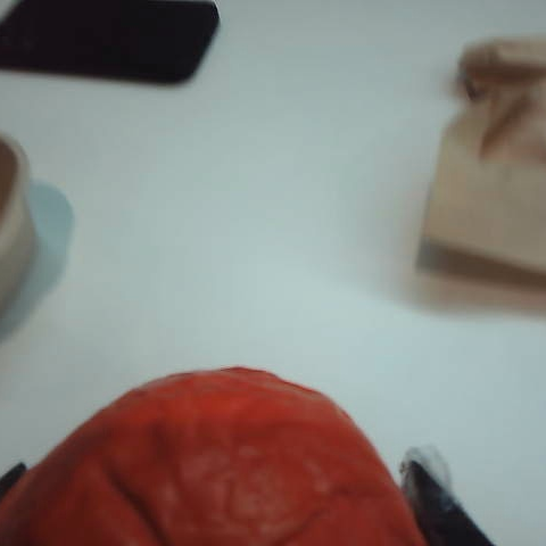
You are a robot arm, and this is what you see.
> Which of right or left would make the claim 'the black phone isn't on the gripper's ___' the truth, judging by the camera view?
Right.
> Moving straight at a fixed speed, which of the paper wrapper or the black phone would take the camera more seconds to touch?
The black phone.
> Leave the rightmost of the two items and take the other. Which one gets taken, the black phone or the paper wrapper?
The black phone.
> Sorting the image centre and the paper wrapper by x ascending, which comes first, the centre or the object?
The centre.
